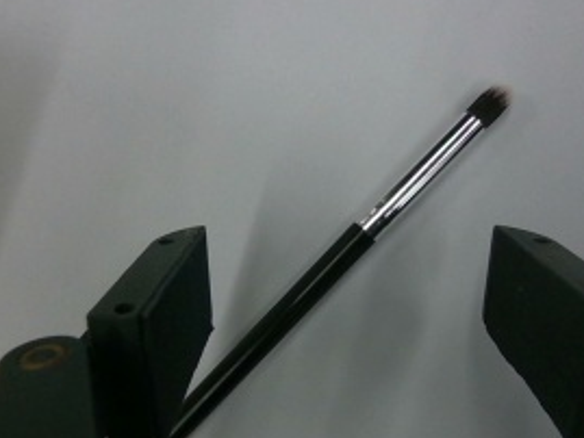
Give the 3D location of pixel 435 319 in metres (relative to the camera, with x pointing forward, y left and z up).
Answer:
(0.122, -0.038, -0.027)

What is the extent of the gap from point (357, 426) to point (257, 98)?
0.091 metres

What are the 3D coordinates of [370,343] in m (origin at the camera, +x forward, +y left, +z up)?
(0.123, -0.021, -0.033)

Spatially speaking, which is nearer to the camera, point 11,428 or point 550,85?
point 11,428

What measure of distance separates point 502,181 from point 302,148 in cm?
5.3

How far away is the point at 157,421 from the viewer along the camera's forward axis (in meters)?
0.069

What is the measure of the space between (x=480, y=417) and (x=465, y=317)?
26mm

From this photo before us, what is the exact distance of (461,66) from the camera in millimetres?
123

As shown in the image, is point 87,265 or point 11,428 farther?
point 87,265

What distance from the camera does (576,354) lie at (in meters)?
0.069

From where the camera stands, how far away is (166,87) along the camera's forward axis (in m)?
0.130

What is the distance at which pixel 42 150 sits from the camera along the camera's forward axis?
0.133 m

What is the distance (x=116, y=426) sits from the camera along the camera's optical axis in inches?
2.75

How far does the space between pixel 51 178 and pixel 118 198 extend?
20mm

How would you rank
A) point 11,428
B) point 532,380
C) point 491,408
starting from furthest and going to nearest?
1. point 491,408
2. point 532,380
3. point 11,428

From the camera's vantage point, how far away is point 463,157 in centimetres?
12.3

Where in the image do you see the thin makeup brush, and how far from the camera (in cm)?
(363, 230), 12.2 cm

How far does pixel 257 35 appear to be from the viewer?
0.129 m
